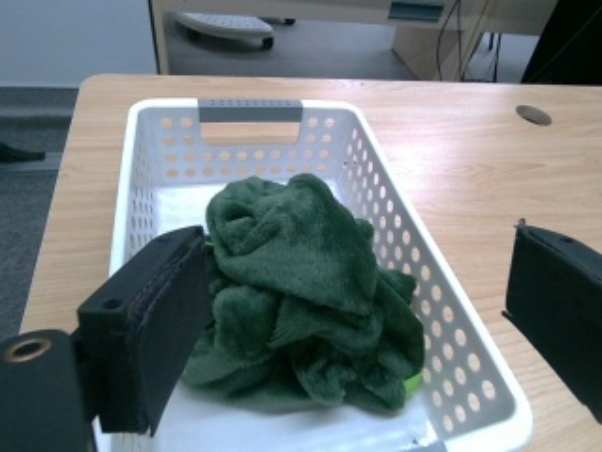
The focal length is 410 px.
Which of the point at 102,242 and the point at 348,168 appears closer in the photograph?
the point at 102,242

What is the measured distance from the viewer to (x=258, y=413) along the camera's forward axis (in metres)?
0.227

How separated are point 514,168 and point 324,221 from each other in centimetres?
32.1

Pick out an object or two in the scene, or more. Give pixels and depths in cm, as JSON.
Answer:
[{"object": "crumpled dark green plush cloth", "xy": [300, 290], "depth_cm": 19.0}, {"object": "white perforated plastic basket", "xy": [444, 287], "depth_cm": 21.8}]

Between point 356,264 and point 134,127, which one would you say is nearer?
point 356,264

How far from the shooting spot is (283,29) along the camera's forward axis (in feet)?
6.874

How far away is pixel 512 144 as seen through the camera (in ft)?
1.541

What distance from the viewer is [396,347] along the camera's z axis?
0.242 m

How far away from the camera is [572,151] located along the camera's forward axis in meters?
0.478

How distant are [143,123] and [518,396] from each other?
0.920 feet

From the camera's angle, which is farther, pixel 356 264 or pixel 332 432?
pixel 332 432

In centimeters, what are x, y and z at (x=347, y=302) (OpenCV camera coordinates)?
(2.2, 3.6, 19.3)

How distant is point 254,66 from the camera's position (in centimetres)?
176.4

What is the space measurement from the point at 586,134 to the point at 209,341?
54.4cm

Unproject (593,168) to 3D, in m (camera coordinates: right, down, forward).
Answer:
(0.340, -0.067, 0.458)

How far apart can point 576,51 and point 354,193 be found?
1.336 m

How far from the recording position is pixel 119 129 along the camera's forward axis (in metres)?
0.391

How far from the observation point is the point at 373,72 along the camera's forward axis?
188.5 centimetres
